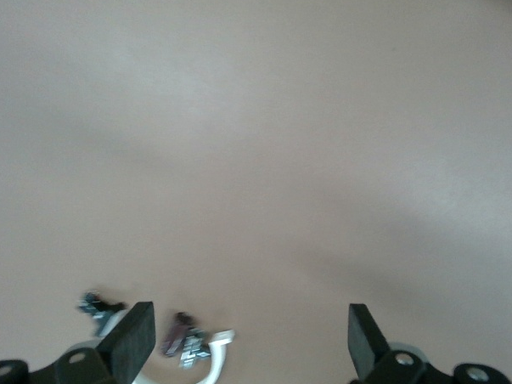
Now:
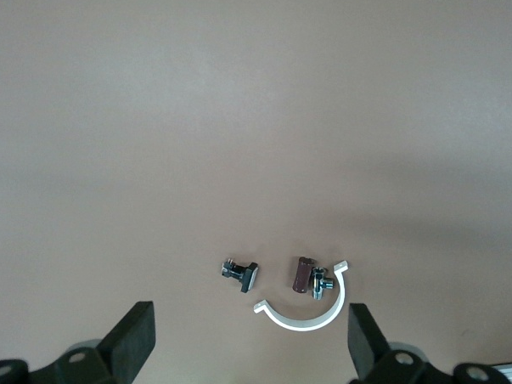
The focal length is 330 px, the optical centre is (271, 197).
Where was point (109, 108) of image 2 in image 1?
out of view
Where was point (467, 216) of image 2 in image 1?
[383, 316]
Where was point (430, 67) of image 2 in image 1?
[384, 135]
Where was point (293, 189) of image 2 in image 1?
[191, 229]
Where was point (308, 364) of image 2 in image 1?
out of view
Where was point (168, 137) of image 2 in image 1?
[55, 122]
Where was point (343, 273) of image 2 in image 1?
[224, 346]
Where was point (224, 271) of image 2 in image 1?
[84, 304]
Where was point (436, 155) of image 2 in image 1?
[367, 237]
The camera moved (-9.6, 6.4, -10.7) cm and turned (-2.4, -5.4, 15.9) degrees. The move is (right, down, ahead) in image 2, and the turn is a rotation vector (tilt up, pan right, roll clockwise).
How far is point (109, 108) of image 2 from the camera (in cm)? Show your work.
Same point in image 1: out of view, so can't triangulate
Estimated depth ≈ 59.1 cm
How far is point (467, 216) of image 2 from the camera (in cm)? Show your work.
Same point in image 1: (383, 316)
Lens distortion: small
Without the rotation = (383, 316) rotated by (2.4, 5.4, -15.9) degrees = (445, 265)
Parallax in y = 265 - 216 = 49 px
Pixels from centre = 265 - 197 = 68 px
Depth = (focal length * move down - pixels from centre * move ahead) / parallax = (330 * 6.4 - 68 * (-10.7)) / 49 = (2112 - (-727.6)) / 49 = 2839.6 / 49 = 58.0 cm
